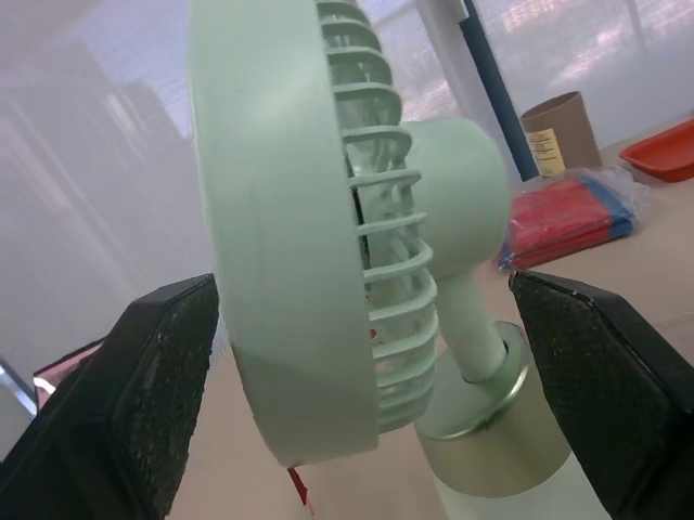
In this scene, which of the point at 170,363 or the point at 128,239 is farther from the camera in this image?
the point at 128,239

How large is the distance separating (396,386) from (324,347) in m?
0.024

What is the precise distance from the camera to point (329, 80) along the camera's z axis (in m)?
0.078

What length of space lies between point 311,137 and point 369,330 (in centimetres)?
3.7

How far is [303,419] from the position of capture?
0.280ft

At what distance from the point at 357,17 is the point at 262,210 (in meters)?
0.057

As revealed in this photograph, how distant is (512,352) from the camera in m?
0.169

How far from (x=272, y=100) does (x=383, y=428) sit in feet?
0.243

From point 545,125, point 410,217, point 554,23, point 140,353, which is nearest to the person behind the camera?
point 140,353

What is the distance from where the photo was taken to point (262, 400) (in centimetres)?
8.2

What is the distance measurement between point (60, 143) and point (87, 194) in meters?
0.106

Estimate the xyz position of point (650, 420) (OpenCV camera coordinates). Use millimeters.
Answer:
(44, 23, 60)

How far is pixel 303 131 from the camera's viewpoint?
0.248ft

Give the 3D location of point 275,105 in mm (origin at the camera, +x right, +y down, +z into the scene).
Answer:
(-13, -28, 76)

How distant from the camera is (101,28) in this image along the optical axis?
740 millimetres

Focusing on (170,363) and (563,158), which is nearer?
(170,363)

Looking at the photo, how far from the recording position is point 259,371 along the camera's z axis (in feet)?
0.254

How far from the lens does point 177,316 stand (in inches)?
2.97

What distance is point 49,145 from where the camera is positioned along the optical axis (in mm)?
825

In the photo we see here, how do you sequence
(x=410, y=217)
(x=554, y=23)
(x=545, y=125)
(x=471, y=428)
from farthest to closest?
1. (x=554, y=23)
2. (x=545, y=125)
3. (x=471, y=428)
4. (x=410, y=217)

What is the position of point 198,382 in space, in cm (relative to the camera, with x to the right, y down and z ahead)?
(-3.0, 2.5, 8.6)

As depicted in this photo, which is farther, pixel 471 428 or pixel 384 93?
pixel 471 428

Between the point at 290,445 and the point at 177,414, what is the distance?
27 mm
